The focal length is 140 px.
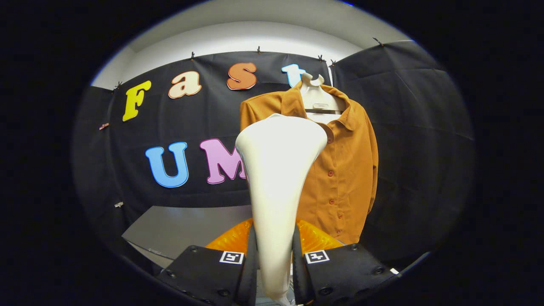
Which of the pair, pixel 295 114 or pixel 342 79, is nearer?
pixel 295 114

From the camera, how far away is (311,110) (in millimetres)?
340

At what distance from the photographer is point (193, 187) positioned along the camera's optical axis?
76.9cm

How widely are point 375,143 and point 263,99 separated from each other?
0.401m

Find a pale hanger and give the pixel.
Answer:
(316, 100)

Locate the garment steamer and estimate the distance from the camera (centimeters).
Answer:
[278, 170], 10.9 centimeters

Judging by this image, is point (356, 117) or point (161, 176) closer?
point (356, 117)

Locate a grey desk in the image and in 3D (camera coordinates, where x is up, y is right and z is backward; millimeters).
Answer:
(182, 229), at (-272, -308, -327)

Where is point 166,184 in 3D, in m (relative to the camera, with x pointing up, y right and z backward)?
(-0.196, -0.723, -0.707)

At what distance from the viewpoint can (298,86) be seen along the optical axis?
1.092 feet

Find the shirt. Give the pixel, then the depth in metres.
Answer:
(340, 170), 0.354 metres

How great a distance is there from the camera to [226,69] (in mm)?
714

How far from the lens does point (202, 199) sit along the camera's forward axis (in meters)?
0.795

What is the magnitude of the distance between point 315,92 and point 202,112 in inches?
27.06

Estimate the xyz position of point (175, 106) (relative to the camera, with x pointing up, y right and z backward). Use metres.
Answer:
(0.384, -0.636, -0.655)

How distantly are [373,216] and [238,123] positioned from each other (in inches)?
46.30

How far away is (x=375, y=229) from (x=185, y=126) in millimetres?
1522

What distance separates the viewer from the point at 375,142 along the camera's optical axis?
389mm

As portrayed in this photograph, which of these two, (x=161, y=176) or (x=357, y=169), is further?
(x=161, y=176)

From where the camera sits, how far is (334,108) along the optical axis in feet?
1.138

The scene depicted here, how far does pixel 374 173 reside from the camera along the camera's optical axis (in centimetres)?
39.4
